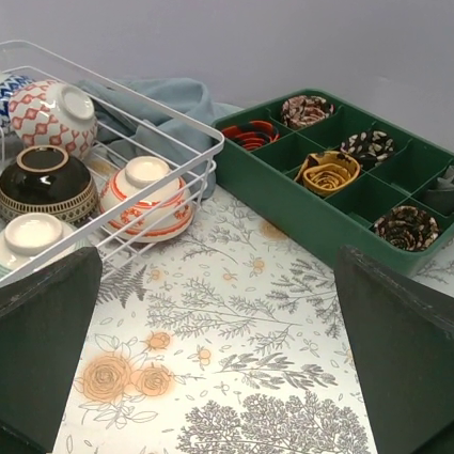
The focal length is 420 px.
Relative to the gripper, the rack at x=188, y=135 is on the left.
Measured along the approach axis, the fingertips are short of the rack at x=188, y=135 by 13 in.
